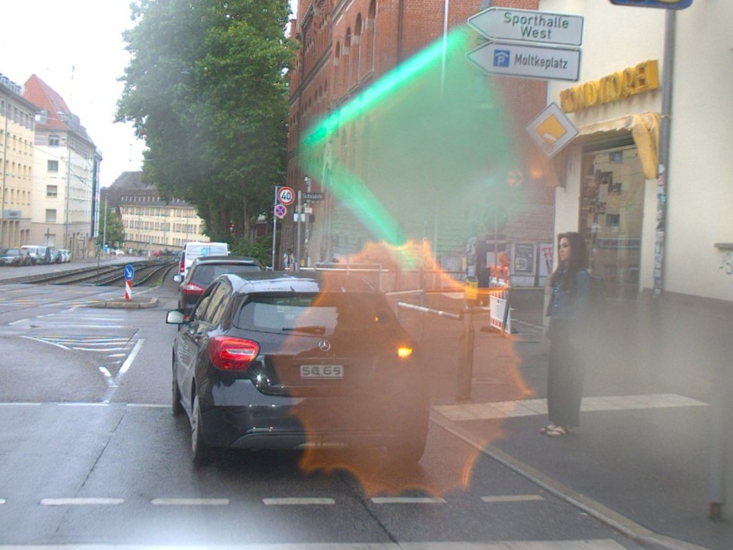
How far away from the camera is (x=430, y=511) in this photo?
7.54 m

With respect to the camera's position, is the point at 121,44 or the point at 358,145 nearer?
the point at 358,145

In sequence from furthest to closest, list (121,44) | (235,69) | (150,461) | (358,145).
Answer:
(121,44) > (235,69) > (358,145) > (150,461)

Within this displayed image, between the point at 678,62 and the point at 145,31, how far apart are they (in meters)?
53.9

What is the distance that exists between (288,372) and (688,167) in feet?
21.2

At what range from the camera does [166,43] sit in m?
62.5

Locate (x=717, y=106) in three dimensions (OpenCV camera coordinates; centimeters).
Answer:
(368, -169, 1156)

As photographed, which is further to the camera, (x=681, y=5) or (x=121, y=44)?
(x=121, y=44)

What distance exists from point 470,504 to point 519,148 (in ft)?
105

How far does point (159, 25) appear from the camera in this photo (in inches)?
2444

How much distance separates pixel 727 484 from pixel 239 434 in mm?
3138

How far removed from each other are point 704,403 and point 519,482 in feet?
13.1

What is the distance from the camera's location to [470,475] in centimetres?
803

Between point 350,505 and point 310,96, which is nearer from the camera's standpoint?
point 350,505

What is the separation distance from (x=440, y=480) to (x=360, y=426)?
73 centimetres

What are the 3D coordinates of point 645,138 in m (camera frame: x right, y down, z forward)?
(3.21, -1.50, 12.63)

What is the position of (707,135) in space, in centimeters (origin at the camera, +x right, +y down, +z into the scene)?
(364, -143, 1177)

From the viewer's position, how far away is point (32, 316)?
25.1 meters

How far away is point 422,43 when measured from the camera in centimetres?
3784

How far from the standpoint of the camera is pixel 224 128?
5910 cm

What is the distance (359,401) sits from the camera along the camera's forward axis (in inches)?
298

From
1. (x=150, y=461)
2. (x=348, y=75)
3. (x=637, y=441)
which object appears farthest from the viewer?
(x=348, y=75)

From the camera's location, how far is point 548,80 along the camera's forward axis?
38.1ft
